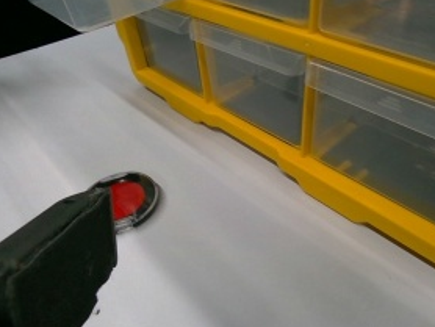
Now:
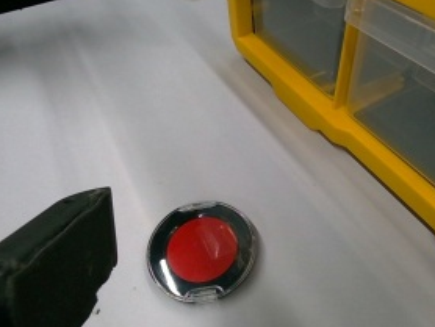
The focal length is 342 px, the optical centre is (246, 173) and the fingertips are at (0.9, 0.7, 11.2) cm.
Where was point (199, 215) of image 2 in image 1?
[117, 182]
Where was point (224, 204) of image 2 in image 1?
[134, 173]
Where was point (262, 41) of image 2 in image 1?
[155, 72]
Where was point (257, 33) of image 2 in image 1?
[151, 67]
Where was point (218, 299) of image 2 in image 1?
[133, 226]
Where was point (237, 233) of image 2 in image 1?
[144, 188]
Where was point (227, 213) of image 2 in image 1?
[137, 178]
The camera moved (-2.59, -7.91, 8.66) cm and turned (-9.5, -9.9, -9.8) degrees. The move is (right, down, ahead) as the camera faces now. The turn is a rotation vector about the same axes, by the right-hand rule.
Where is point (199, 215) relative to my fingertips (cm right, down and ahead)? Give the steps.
Match in image 1: (117, 182)
Lens distortion: small
Corrected for the turn = (117, 182) rotated by (9.5, 9.9, 9.8) degrees = (185, 110)
Disparity in y = 110 - 215 = -105 px
Pixels from centre = 110 - 173 = -63 px
Depth = (focal length * move down - pixels from centre * move ahead) / disparity = (342 * (-7.91) - (-63) * 8.66) / (-105) = (-2705.22 - (-545.58)) / (-105) = -2159.64 / (-105) = 20.6 cm
Right of the camera = (x - centre x) * depth / focal length = (199 - 246) * 20.6 / 342 = -2.8 cm
Down from the camera = (y - centre y) * depth / focal length = (215 - 173) * 20.6 / 342 = 2.5 cm
Offset = (right, down, depth) - fingertips = (-2.8, 2.5, 20.6) - (0.9, 0.7, 11.2) = (-3.7, 1.8, 9.4) cm
Between the fingers? no
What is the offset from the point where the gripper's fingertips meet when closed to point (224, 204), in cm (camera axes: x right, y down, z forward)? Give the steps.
Match in image 1: (134, 173)
Lens distortion: small
Corrected for the turn = (134, 173) rotated by (9.5, 9.9, 9.8) degrees = (201, 103)
Disparity in y = 103 - 204 = -101 px
Pixels from centre = 103 - 173 = -70 px
Depth = (focal length * move down - pixels from centre * move ahead) / disparity = (342 * (-7.91) - (-70) * 8.66) / (-101) = (-2705.22 - (-606.2)) / (-101) = -2099.02 / (-101) = 20.8 cm
Right of the camera = (x - centre x) * depth / focal length = (224 - 246) * 20.8 / 342 = -1.3 cm
Down from the camera = (y - centre y) * depth / focal length = (204 - 173) * 20.8 / 342 = 1.9 cm
Offset = (right, down, depth) - fingertips = (-1.3, 1.9, 20.8) - (0.9, 0.7, 11.2) = (-2.2, 1.2, 9.6) cm
Between the fingers? no
